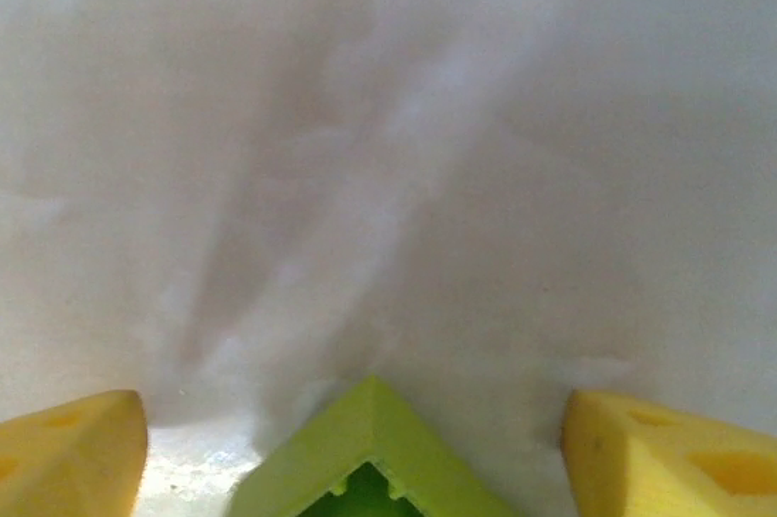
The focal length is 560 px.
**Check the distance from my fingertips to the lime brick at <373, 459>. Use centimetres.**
Approximately 2.4 centimetres.

